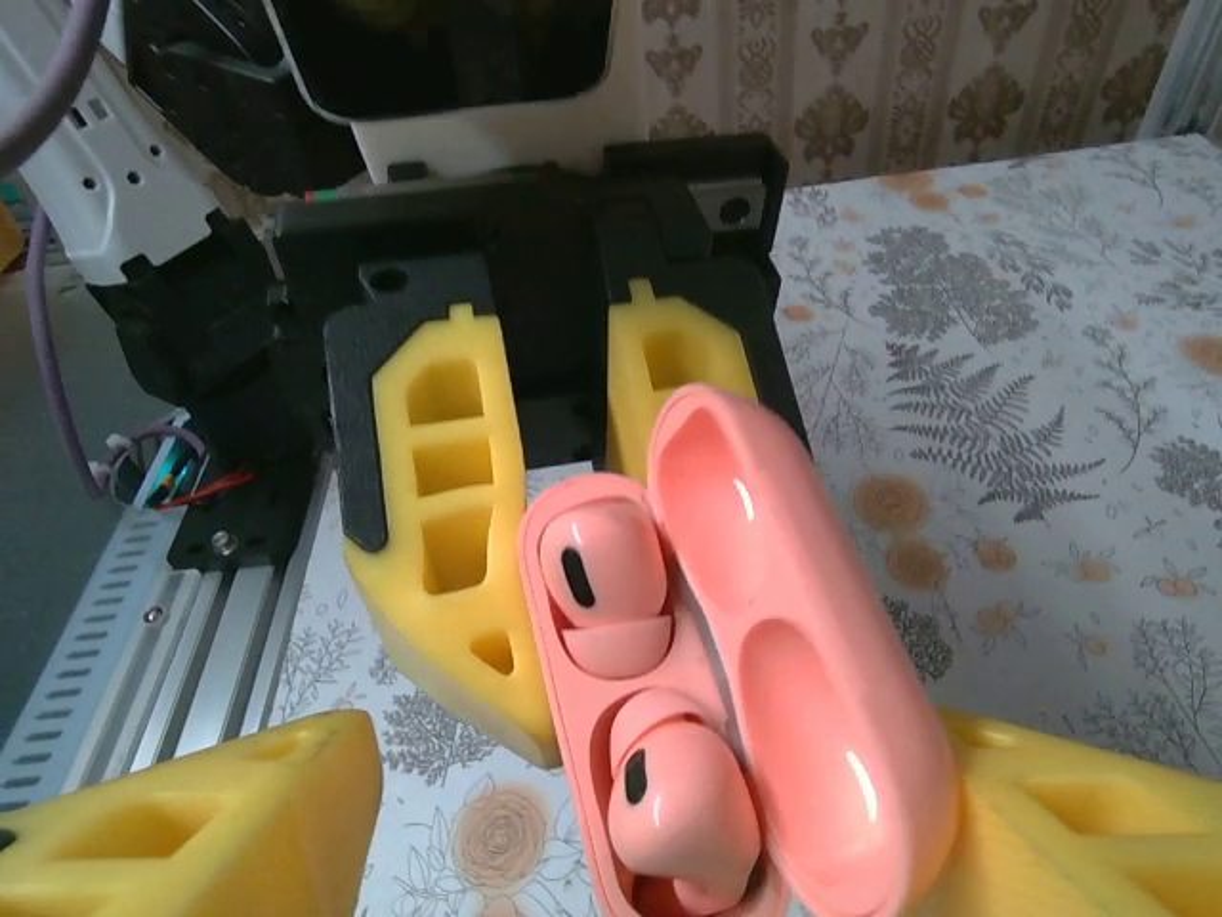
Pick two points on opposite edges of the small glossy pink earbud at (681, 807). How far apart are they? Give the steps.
Real size ≈ 1.7 cm
Edge pixels: (617, 763), (757, 860)
Size in pixels = √((757 - 617)² + (860 - 763)²) = 170 px
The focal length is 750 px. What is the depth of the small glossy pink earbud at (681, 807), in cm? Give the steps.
Distance = focal length · real size / size in pixels = 750 · 1.7 / 170 = 7.5 cm
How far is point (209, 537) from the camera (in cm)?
42.4
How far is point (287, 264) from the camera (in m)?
0.122
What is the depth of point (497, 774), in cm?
32.1
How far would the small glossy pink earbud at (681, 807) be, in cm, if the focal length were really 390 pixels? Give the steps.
Distance = focal length · real size / size in pixels = 390 · 1.7 / 170 = 3.9 cm
